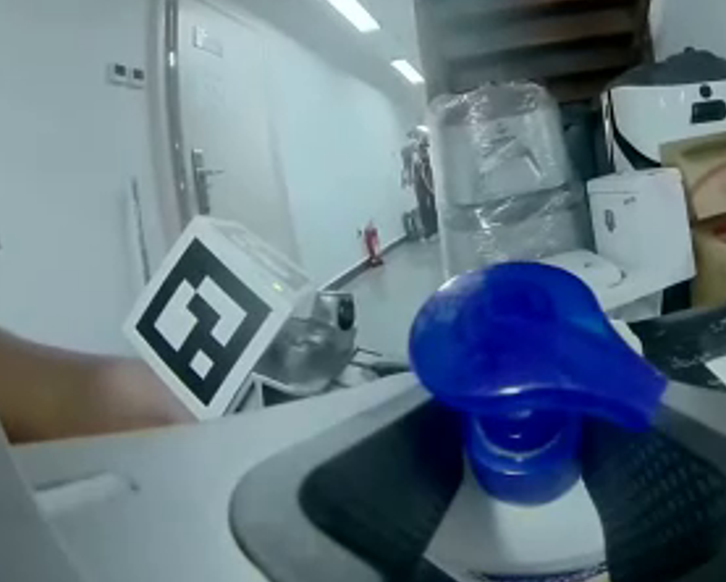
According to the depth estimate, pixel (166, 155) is 1.96 metres from the camera.
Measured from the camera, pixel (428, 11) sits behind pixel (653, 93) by 0.75 metres.
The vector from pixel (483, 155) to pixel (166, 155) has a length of 1.55 metres.
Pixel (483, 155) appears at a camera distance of 1.32 metres.
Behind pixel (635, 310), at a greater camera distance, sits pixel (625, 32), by 0.53 metres.
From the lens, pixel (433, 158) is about 1.48 metres away.
